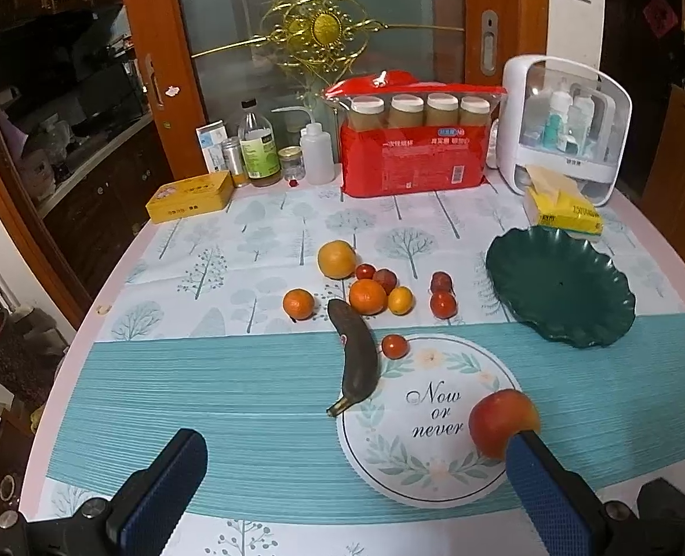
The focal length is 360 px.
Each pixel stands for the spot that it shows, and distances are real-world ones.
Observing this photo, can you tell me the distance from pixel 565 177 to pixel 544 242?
18.0cm

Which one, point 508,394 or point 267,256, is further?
point 267,256

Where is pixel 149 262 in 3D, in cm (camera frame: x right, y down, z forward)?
(-36.0, -4.0, 60.0)

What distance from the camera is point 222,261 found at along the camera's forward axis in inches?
22.40

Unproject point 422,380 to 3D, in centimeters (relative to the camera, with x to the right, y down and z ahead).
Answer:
(8.7, 11.1, 37.0)

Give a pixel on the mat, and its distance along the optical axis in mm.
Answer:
[429, 437], 319 mm

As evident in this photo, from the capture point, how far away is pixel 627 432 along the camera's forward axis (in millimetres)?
279

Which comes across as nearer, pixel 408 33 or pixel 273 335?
pixel 273 335

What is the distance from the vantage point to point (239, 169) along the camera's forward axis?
75.5 cm

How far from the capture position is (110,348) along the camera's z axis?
44.9 centimetres

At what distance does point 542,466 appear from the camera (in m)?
0.077

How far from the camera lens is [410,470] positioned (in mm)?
295

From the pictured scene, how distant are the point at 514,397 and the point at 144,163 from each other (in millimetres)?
2145

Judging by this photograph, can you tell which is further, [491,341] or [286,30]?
[286,30]

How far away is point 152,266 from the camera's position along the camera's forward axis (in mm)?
590

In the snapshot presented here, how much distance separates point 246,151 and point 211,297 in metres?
0.361

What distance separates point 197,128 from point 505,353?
79.6 cm

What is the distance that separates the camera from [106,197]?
56.64 inches

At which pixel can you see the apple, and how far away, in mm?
[498, 420], 270 mm
